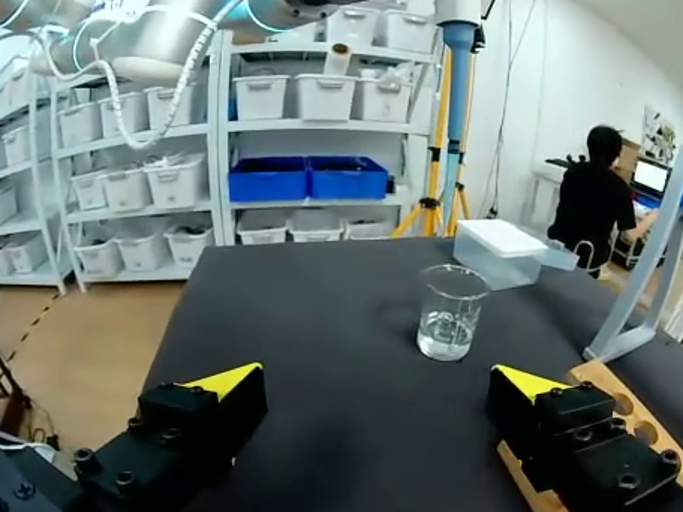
Q: Is pixel x=250, y=193 more remote from the camera than pixel x=625, y=246?
(A) Yes (B) No
A: (B) No
Q: Is pixel x=562, y=153 more remote from the camera than pixel x=391, y=183?
(A) Yes (B) No
A: (A) Yes
Q: Is pixel x=472, y=210 more remote from the camera than pixel x=339, y=346?
(A) No (B) Yes
A: (B) Yes
Q: How far is pixel x=507, y=130 from where the picture was taken?
(A) 1.25 meters (B) 2.19 meters (C) 0.72 meters
A: (B) 2.19 meters
